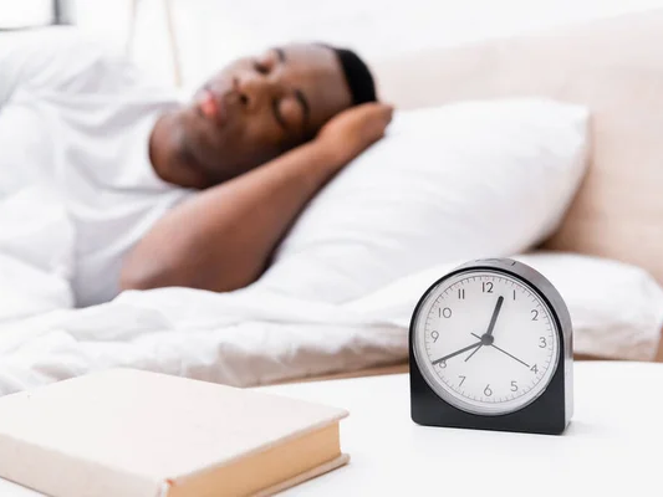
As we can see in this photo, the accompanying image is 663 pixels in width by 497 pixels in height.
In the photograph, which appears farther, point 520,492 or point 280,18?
point 280,18

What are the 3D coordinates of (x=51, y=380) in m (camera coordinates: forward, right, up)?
(0.77, -0.25, -0.12)

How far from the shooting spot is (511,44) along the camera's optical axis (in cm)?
148

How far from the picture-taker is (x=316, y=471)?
50 centimetres

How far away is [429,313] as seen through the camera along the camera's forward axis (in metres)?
0.59

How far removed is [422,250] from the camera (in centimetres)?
118

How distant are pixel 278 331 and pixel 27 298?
0.39m

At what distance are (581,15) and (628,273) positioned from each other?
592 millimetres

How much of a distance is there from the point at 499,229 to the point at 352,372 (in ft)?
1.44

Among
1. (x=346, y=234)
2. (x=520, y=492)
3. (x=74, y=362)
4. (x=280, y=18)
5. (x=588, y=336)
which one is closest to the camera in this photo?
(x=520, y=492)

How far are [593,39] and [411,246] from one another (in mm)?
473

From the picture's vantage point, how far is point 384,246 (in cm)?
118

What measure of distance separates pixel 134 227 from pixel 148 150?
16 cm

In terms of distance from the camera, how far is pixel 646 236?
127cm

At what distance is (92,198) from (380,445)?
1.03 metres

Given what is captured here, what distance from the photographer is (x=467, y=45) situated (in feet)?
5.14

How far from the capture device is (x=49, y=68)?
62.8 inches

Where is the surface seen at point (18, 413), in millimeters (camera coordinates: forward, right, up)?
(541, -195, -103)

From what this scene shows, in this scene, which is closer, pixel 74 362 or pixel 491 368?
pixel 491 368

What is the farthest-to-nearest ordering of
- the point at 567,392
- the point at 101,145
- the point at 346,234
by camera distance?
the point at 101,145 → the point at 346,234 → the point at 567,392

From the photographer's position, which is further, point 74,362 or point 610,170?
point 610,170

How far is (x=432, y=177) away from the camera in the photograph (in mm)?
1266

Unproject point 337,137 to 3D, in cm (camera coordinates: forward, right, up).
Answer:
(142, 1, 18)
